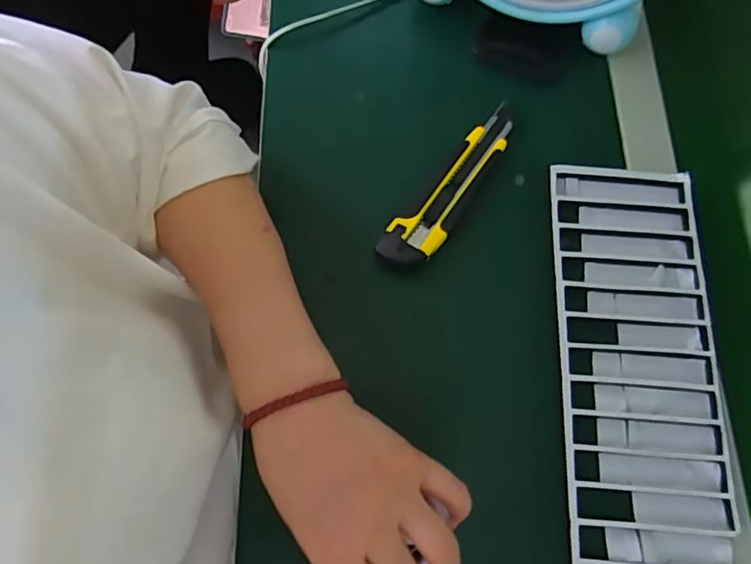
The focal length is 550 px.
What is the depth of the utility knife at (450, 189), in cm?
43.1
